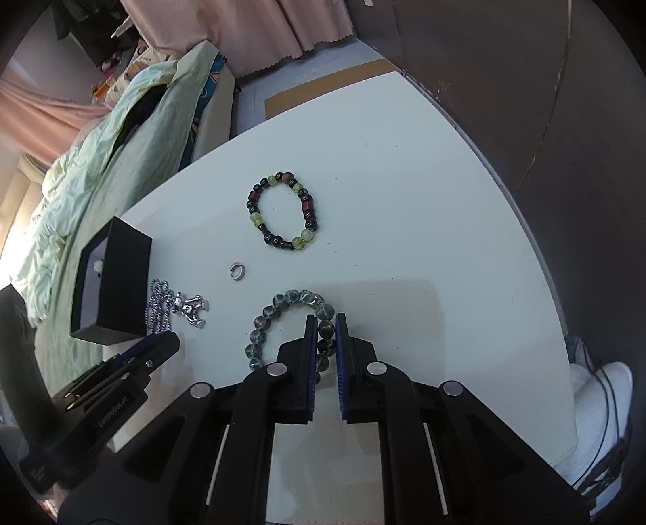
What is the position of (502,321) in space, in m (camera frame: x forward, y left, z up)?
(0.109, -0.099, -0.035)

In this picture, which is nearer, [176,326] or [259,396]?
[259,396]

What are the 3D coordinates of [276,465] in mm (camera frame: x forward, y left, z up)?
(119, 31, -135)

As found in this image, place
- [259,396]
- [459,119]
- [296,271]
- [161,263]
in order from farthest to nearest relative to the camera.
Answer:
[459,119], [161,263], [296,271], [259,396]

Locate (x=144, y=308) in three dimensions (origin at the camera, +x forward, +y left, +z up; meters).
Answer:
(0.205, 0.186, -0.052)

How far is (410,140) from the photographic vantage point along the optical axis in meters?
0.172

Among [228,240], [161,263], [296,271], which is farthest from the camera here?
[161,263]

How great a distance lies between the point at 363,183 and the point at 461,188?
0.070 metres

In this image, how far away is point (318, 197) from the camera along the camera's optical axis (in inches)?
7.14

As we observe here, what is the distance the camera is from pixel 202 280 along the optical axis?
0.192 m

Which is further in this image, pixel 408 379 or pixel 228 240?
pixel 228 240

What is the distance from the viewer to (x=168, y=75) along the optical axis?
0.531 meters

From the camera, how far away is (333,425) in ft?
0.399

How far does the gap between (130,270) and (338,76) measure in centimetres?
125.4

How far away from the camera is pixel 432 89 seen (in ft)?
2.364

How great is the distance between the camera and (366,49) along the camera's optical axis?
1.067m

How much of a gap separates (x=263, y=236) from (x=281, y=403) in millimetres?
139

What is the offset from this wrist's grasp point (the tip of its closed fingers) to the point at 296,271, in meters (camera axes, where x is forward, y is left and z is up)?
(0.037, 0.019, 0.028)

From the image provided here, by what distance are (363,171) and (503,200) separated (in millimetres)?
104

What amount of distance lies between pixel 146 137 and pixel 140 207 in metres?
0.333

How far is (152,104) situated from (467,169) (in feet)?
2.796

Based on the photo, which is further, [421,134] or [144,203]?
[144,203]

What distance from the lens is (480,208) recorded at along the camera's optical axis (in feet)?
0.442

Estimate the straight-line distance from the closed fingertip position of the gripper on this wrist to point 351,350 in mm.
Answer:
39

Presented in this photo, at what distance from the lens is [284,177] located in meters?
0.192

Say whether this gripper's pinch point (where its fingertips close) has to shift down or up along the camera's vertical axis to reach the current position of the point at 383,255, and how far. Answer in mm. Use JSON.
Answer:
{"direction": "up", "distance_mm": 38}

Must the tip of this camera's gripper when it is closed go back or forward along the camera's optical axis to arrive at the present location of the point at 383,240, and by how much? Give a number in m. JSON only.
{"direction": "forward", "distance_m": 0.023}
